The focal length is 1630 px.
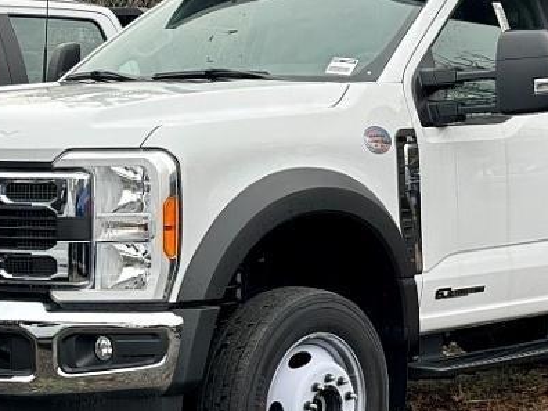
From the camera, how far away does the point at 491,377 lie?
8.69 meters

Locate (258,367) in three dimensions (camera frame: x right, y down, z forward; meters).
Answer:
(-0.05, 0.55, 5.51)

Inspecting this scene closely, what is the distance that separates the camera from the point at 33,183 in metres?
5.36

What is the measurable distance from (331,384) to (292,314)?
1.18ft

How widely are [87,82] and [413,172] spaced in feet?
4.91

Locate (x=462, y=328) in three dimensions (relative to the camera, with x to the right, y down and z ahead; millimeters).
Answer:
(772, 504, 6624)

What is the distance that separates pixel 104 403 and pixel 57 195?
705mm

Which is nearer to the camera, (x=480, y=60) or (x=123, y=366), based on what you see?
(x=123, y=366)

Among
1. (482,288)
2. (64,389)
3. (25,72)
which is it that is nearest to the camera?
(64,389)

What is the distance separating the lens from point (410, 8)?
659cm

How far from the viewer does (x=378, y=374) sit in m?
5.96

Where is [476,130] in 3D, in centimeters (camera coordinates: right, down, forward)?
(82, -30, 650)

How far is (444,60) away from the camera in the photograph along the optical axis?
656 cm

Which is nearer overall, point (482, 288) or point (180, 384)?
point (180, 384)

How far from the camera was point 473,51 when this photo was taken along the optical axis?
6725 mm

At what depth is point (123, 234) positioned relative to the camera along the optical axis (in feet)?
17.4

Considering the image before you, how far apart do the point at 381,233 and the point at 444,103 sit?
2.20ft

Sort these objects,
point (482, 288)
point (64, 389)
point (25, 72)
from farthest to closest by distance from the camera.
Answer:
point (25, 72)
point (482, 288)
point (64, 389)

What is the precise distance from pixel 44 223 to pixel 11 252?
0.15 meters

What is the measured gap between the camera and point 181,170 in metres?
5.34

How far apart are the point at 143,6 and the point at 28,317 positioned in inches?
550

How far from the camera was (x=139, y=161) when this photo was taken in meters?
5.28
